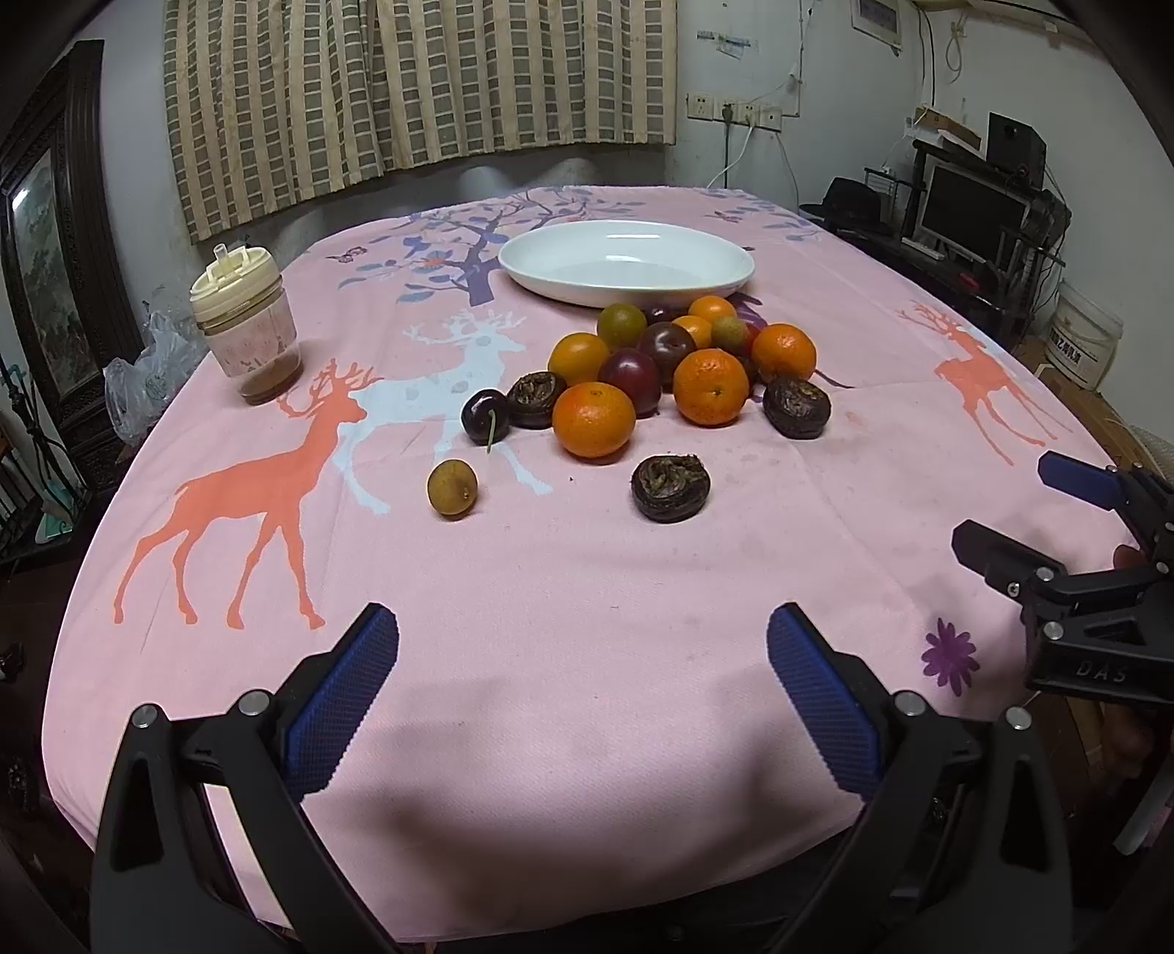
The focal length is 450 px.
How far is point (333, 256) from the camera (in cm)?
56.9
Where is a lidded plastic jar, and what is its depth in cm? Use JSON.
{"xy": [244, 326], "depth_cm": 25.8}
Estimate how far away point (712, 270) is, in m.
0.427
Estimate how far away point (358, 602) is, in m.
0.183
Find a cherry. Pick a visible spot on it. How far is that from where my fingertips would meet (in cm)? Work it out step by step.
Where the fingertips would meet: pixel (579, 600), depth ≈ 13.1 cm
Cherry: pixel (485, 415), depth ≈ 24.3 cm
Ahead = object depth - fingertip depth = 24.3 - 13.1 = 11.2 cm
Right of the fingertips ≈ -5.2 cm
Down from the fingertips ≈ -7.2 cm
Straight-line distance = √(ahead² + right² + down²) = √(11.2² + (-5.2)² + (-7.2)²) = 14.3 cm
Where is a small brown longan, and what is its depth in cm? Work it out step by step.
Location: (453, 489)
Edges: (452, 459), (452, 519)
Span in pixels = 519 - 459 = 60 px
True span ≈ 2.9 cm
Depth = focal length · true span / span in pixels = 450 · 2.9 / 60 = 21.8 cm
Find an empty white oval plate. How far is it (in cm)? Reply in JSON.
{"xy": [734, 257], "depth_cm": 41.9}
